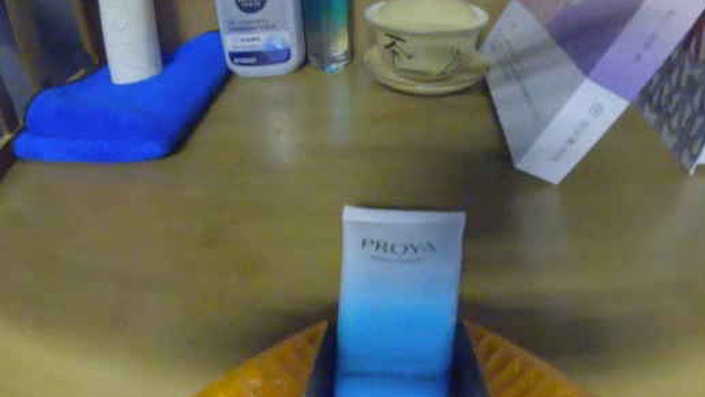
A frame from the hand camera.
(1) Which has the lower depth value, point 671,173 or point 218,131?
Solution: point 671,173
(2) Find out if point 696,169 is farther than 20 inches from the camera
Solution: no
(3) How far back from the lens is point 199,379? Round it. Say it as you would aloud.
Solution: five inches
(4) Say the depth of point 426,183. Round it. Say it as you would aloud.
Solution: eight inches
